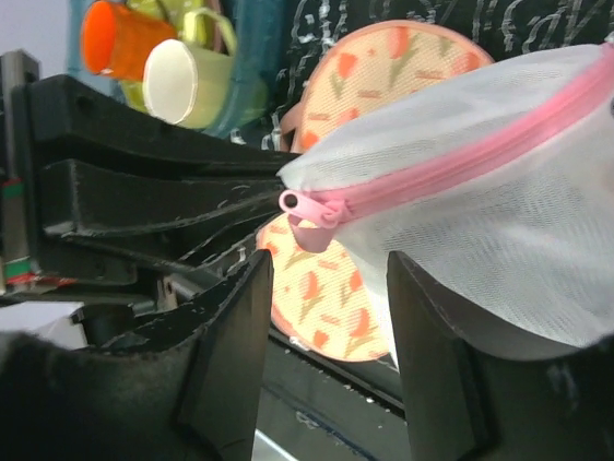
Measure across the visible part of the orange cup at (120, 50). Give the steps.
Actual span: about 8.1 cm
Opposite edges: (110, 76), (136, 12)
Apparent span = sqrt((136 - 110)^2 + (76 - 12)^2) = 69 px
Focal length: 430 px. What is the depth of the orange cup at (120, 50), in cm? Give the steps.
Distance from the camera = focal length * actual span / apparent span = 430 * 8.1 / 69 = 50.5 cm
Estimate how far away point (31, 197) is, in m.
0.121
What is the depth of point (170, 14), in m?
0.554
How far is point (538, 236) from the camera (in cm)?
18.7
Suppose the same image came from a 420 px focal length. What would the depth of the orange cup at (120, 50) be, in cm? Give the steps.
Distance from the camera = focal length * actual span / apparent span = 420 * 8.1 / 69 = 49.3 cm
